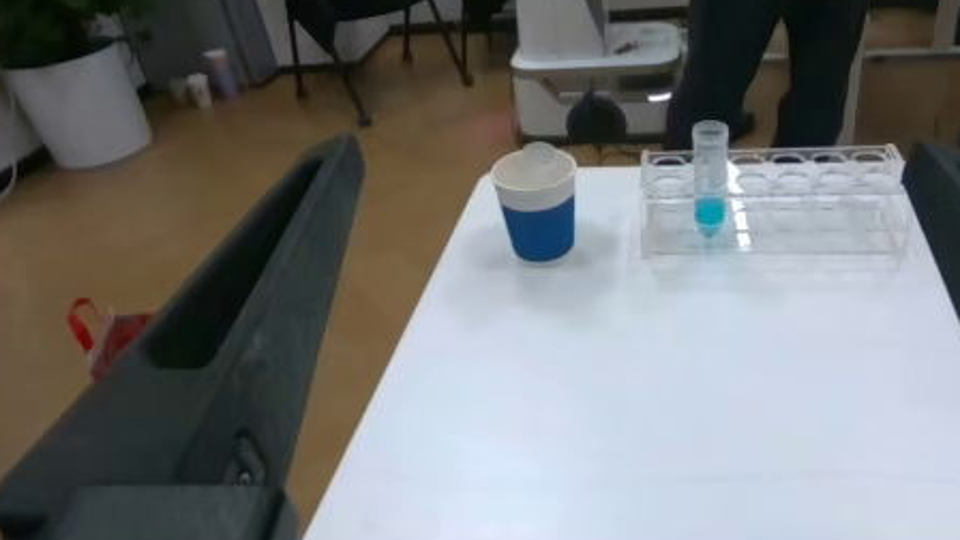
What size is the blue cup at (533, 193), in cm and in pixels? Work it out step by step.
True span: about 11.1 cm
Endpoints: (533, 144), (533, 262)
Span in pixels = 262 - 144 = 118 px
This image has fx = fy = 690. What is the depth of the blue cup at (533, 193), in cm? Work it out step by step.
Depth = focal length * true span / span in pixels = 690 * 11.1 / 118 = 64.9 cm
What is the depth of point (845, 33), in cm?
141.3
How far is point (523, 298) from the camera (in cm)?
61.8
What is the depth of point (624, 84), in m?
2.32
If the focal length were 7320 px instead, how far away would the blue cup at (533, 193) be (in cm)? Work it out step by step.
Depth = focal length * true span / span in pixels = 7320 * 11.1 / 118 = 688.6 cm
